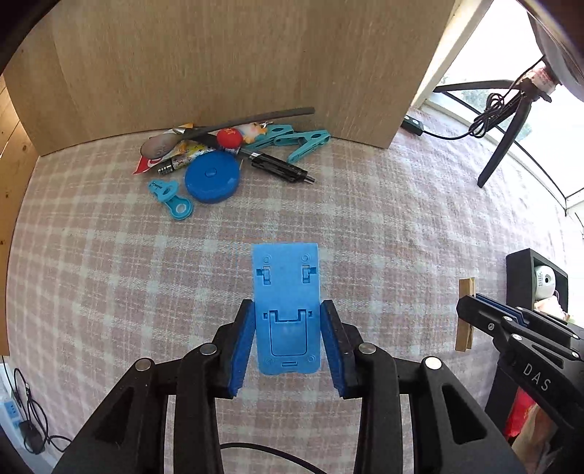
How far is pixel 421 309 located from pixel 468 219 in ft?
0.449

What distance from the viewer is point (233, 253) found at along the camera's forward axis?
174 mm

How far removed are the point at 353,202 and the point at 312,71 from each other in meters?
0.130

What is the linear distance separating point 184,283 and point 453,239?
27.0cm

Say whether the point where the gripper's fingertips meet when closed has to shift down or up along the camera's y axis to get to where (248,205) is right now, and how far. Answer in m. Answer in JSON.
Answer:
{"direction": "up", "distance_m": 0.069}

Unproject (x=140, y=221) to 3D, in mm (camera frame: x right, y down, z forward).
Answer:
(-136, -21, 171)

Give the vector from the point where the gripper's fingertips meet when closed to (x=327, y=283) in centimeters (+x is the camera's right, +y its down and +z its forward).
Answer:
(3.0, -0.4, 4.6)

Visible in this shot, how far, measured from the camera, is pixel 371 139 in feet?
0.697

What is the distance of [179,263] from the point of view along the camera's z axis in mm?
166

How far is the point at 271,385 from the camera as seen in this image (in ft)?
0.472

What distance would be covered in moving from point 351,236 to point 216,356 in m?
0.148

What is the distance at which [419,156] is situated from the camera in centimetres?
22.5

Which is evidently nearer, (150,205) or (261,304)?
(261,304)

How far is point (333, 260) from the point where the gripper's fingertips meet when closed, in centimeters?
6.6

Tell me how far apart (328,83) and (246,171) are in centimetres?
11.4

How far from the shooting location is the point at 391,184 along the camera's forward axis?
0.208m

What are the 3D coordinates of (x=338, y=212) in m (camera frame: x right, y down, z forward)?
(0.042, -0.029, 0.192)

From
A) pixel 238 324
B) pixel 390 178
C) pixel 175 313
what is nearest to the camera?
pixel 238 324

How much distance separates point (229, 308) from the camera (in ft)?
0.533

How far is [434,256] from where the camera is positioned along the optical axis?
0.632 feet

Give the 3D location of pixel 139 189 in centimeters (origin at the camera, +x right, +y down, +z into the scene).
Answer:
(-14.8, -5.5, 18.0)

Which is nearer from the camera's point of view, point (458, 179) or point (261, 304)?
point (261, 304)

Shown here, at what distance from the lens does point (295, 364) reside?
116 millimetres

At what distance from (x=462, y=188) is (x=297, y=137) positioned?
22.0 cm

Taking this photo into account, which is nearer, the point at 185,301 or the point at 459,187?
the point at 185,301

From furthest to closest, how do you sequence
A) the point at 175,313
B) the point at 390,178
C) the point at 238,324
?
the point at 390,178 → the point at 175,313 → the point at 238,324

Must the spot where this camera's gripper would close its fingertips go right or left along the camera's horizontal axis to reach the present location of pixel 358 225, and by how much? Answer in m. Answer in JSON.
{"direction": "right", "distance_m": 0.061}
